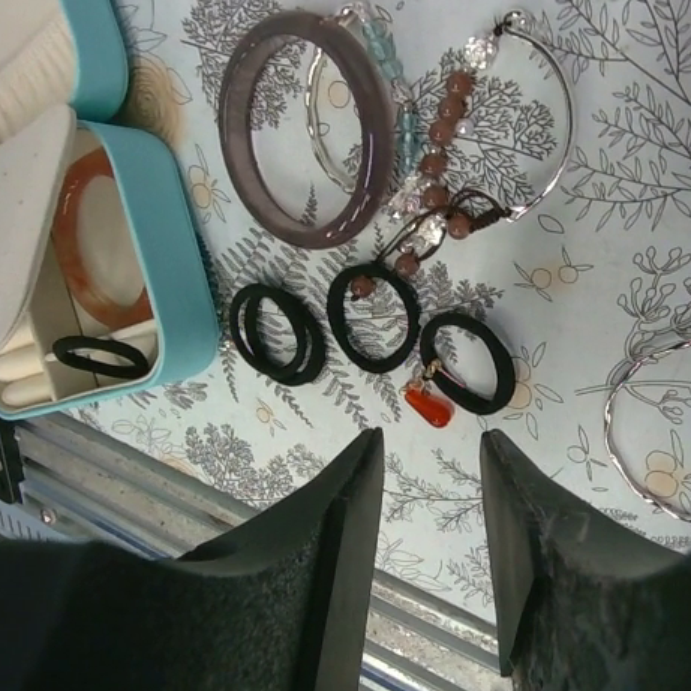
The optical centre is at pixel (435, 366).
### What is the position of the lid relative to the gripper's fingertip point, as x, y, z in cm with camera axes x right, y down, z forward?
[-16.7, -8.5, 7.7]

